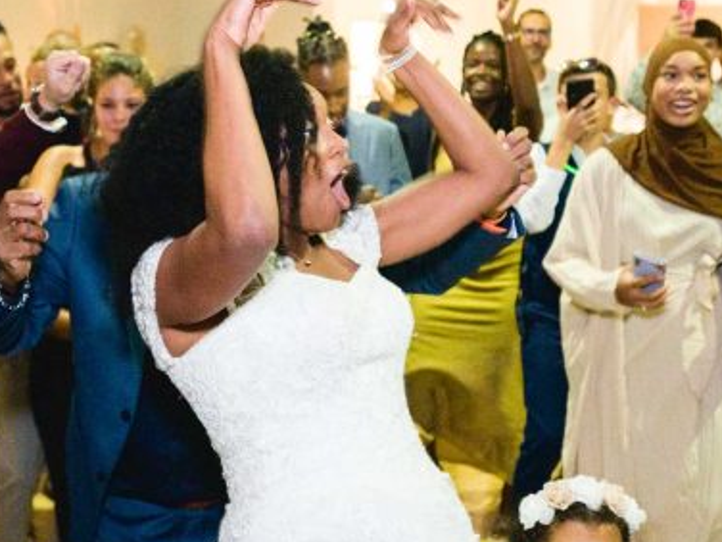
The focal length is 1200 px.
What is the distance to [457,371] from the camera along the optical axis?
4409 millimetres

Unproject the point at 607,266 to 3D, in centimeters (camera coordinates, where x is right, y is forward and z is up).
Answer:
(69, 340, 1)

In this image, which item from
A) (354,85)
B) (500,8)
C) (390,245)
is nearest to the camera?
(390,245)

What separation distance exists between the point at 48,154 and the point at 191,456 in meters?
1.16

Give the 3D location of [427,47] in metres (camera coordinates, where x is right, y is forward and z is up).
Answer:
(0.64, 11.75, 2.18)

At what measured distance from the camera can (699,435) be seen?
327 cm

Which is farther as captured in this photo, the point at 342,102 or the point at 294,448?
the point at 342,102

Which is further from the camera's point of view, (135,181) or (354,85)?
(354,85)

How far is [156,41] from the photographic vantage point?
30.7 ft

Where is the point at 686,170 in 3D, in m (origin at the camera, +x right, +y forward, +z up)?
(0.88, 3.32, 0.27)

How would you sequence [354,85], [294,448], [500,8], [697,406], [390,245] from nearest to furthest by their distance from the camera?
[294,448] < [390,245] < [697,406] < [500,8] < [354,85]

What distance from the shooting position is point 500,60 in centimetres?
436

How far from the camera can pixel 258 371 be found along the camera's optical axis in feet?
5.47

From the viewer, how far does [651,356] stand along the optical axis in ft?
10.9

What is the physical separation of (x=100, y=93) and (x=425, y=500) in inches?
72.5

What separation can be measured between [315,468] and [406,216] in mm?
554

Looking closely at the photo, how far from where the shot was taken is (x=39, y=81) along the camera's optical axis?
2.41 meters

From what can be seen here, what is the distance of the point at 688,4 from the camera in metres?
4.34

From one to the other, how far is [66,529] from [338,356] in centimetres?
178

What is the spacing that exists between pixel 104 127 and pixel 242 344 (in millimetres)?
1683

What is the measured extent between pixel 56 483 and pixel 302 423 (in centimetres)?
185

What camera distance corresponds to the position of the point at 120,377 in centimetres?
222

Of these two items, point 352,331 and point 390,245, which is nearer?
point 352,331
